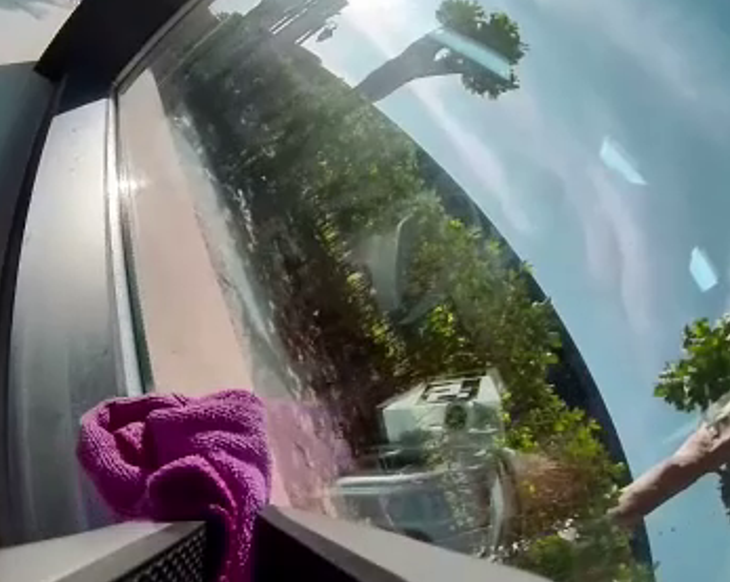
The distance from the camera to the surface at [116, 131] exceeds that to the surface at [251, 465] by 23.3 centimeters.
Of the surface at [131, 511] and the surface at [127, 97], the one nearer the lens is the surface at [131, 511].
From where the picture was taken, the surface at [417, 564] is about 6.1 centimeters away.
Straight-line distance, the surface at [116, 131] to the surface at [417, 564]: 50.6 centimeters.
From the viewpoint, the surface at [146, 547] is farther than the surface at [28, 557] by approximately 2.2 centimeters.
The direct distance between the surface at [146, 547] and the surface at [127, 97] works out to 61.0 centimeters.
